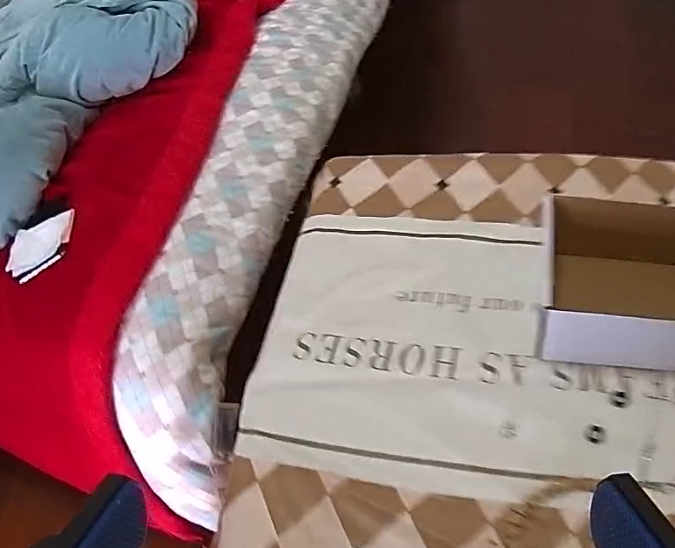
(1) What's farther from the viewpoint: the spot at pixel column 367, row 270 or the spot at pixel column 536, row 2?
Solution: spot at pixel column 536, row 2
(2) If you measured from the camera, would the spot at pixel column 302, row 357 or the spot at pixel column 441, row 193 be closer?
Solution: spot at pixel column 302, row 357
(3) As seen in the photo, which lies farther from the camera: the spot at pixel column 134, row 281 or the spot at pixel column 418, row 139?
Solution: spot at pixel column 418, row 139
